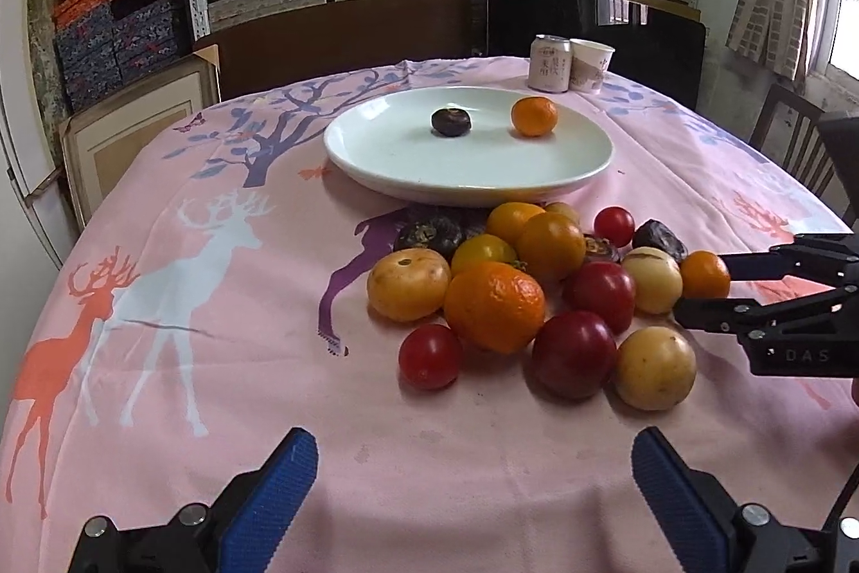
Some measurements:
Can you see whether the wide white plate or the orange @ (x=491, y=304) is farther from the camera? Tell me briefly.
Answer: It would be the wide white plate.
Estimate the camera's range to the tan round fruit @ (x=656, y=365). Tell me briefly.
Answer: The camera is 15.6 cm from the tan round fruit @ (x=656, y=365).
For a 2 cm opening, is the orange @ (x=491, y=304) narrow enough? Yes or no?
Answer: no
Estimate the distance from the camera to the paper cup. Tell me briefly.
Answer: It's about 48.6 cm away.
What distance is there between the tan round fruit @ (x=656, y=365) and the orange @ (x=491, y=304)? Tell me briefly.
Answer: Best guess: 7.5 cm.
